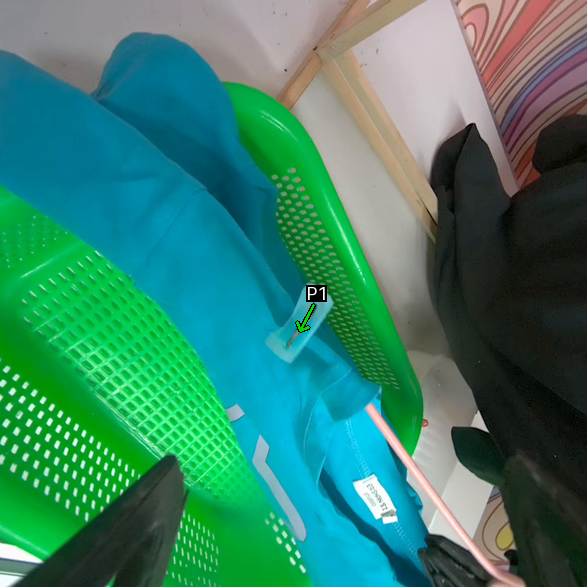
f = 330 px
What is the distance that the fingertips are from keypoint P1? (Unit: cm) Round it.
Close to 8 cm.
